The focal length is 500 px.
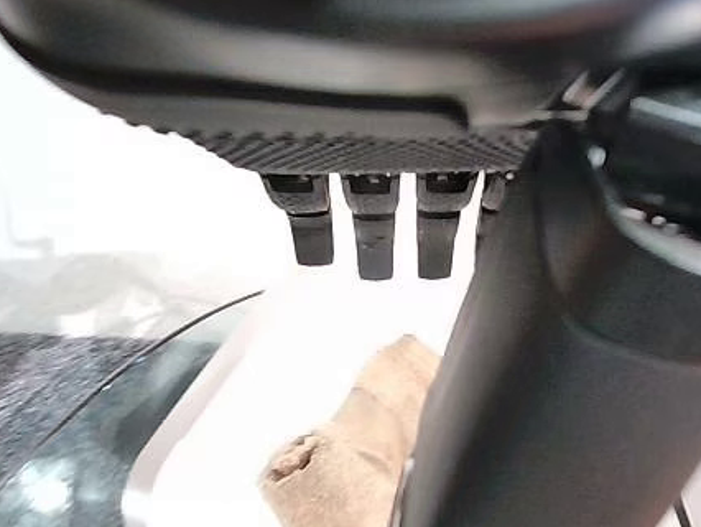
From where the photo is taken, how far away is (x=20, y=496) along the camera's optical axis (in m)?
0.541

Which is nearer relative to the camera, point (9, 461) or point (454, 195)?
point (454, 195)

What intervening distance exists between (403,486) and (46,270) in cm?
65.2

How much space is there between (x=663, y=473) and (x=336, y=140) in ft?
0.221

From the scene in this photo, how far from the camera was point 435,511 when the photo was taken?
0.295 feet

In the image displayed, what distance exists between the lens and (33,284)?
0.631 metres

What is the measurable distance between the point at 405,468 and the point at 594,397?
0.178 ft

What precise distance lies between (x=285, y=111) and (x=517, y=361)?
1.79 inches

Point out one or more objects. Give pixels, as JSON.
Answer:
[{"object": "basket", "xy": [218, 452]}, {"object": "cloth", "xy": [349, 458]}]

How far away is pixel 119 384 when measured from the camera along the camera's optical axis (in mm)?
614

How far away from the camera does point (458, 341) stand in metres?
0.082

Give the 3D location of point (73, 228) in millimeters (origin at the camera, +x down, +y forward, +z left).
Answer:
(-39, 672, 338)

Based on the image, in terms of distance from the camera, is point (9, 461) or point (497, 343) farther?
point (9, 461)

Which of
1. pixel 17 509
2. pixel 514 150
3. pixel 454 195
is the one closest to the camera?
pixel 514 150

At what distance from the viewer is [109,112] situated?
0.073 metres

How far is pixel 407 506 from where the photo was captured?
0.101m

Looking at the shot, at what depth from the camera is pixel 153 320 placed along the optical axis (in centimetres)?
69.5

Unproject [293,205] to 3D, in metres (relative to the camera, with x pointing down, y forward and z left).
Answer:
(-0.014, 0.133, 0.014)
